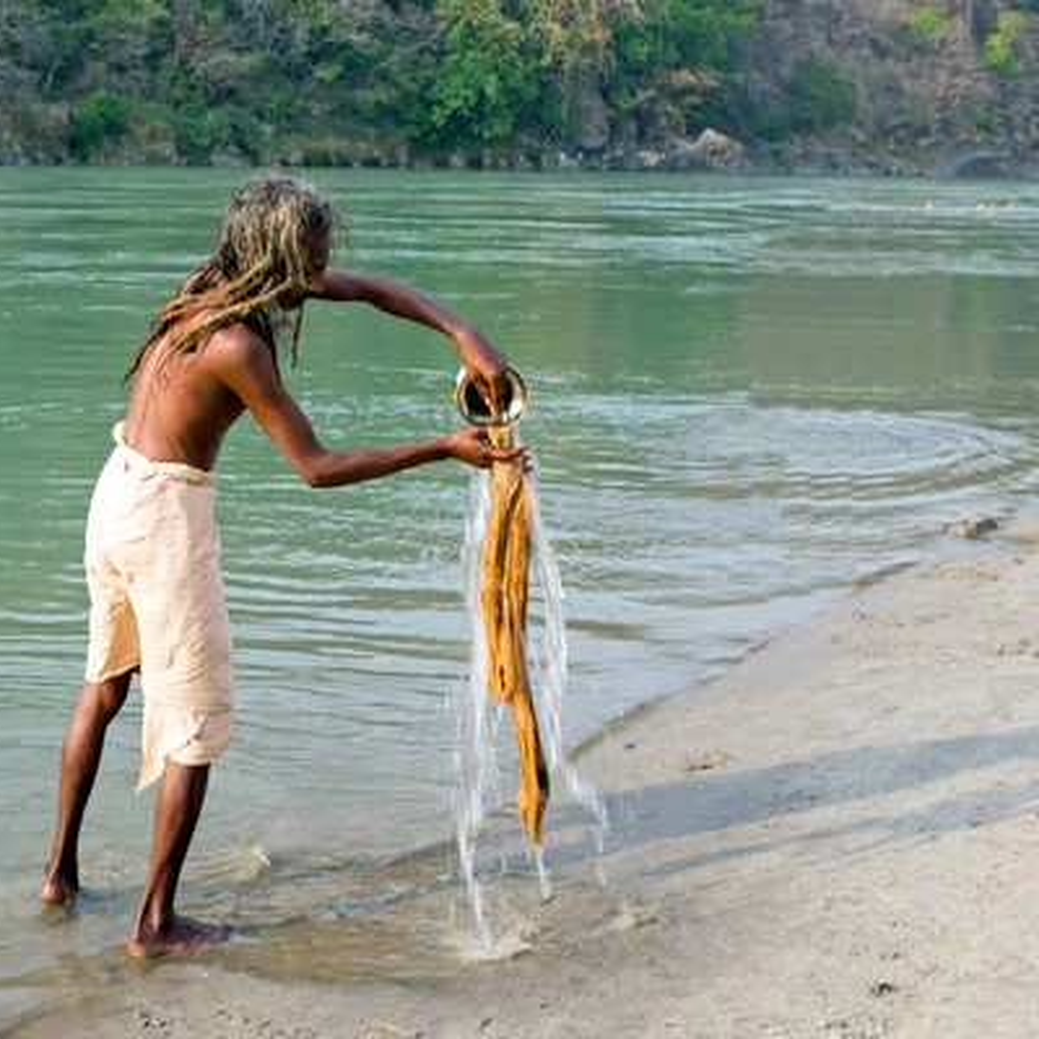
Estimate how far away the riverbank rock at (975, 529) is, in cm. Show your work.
Opposite edges: (945, 533), (998, 523)
Real size: about 26.1 cm
Apparent size = sqrt((998 - 945)^2 + (533 - 523)^2) = 54 px
Focal length: about 1950 px
Distance from the camera = focal length * real size / apparent size = 1950 * 26.1 / 54 = 942.5 cm
